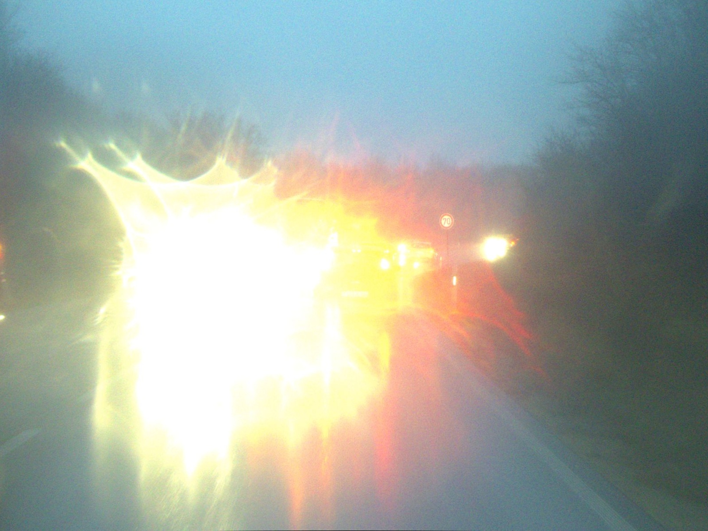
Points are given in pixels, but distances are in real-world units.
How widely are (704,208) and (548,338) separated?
10126mm

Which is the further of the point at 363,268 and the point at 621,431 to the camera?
the point at 363,268

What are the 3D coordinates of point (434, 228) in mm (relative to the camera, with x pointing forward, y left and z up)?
(73476, -3882, 1808)

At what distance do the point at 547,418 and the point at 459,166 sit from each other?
6022 centimetres

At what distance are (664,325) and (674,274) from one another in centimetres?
159

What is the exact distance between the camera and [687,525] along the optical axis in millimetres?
8785

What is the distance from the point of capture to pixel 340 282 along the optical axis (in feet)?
94.2

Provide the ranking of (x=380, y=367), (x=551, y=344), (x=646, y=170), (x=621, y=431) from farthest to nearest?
(x=646, y=170), (x=380, y=367), (x=551, y=344), (x=621, y=431)

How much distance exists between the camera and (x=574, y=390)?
16133 mm

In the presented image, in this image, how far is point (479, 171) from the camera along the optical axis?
73.2 m

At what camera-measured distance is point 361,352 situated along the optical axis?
94.2 feet

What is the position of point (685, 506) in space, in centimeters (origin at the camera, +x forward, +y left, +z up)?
(913, -199, -144)

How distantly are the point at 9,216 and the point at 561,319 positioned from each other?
1792 cm

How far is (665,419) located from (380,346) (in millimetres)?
16501

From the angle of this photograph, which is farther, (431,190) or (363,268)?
(431,190)

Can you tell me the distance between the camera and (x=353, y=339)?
28.8 m

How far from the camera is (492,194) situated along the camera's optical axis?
7319cm

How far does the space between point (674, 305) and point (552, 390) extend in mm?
14587

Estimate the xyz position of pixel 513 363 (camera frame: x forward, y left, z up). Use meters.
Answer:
(19.54, -2.05, -1.25)

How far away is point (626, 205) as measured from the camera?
38210mm

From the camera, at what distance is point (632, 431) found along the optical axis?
12.4m

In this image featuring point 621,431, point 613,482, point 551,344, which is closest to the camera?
point 613,482

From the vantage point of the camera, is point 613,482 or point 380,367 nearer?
point 613,482
